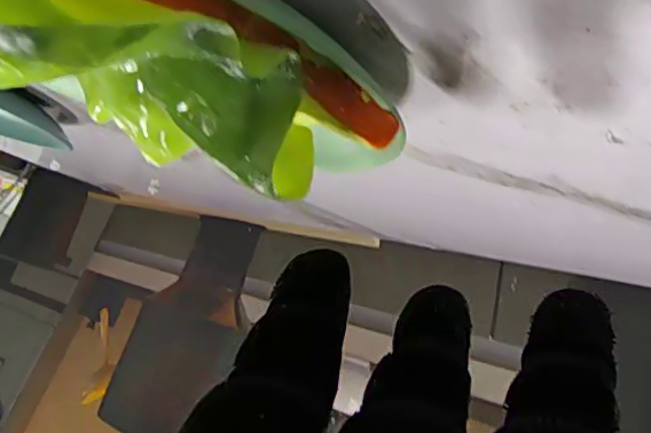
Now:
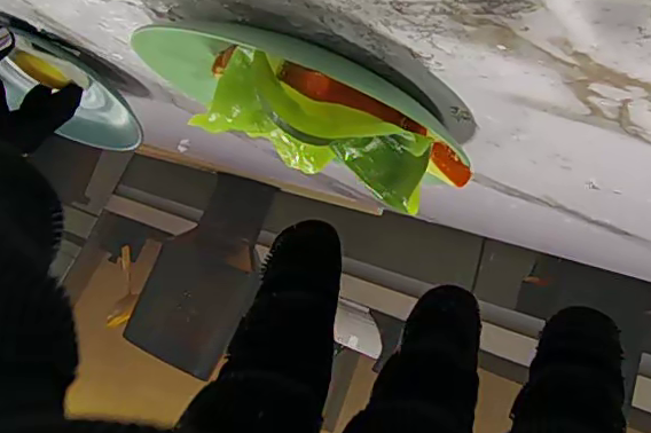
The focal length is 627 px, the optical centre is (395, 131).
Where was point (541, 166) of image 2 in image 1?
[532, 120]
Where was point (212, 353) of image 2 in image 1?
hidden
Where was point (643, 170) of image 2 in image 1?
out of view
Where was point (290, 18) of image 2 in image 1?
out of view
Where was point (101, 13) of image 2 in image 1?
out of view
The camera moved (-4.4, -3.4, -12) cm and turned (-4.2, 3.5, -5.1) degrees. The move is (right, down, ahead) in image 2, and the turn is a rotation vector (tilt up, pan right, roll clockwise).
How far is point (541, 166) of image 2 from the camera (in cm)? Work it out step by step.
Match in image 1: (532, 120)
Lens distortion: small
With the camera's turn undone = (532, 120) rotated by (4.2, -3.5, 5.1) degrees = (495, 85)
Parallax in y = 85 - 166 = -81 px
Pixels from centre = 85 - 131 = -46 px
Depth = (focal length × move down - pixels from centre × move ahead) / parallax = (627 × (-3.4) - (-46) × (-12)) / (-81) = (-2131.8 - 552) / (-81) = -2683.8 / (-81) = 33.1 cm
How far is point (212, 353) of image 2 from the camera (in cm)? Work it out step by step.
Match in image 1: hidden, so can't triangulate
Depth by eye ≈ 76.3 cm
